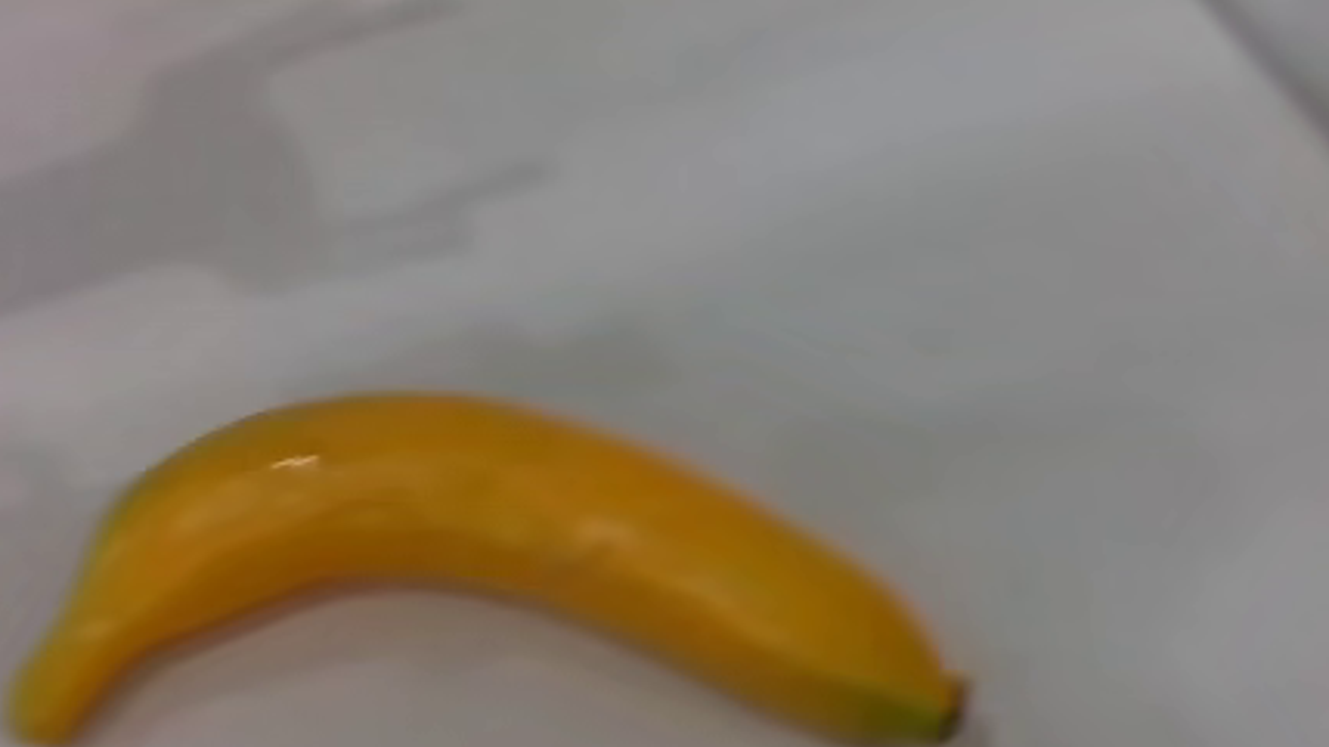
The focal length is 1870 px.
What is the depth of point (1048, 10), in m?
0.509
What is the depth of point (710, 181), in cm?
47.4
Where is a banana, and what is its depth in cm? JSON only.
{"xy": [481, 553], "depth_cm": 37.6}
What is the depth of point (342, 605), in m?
0.398
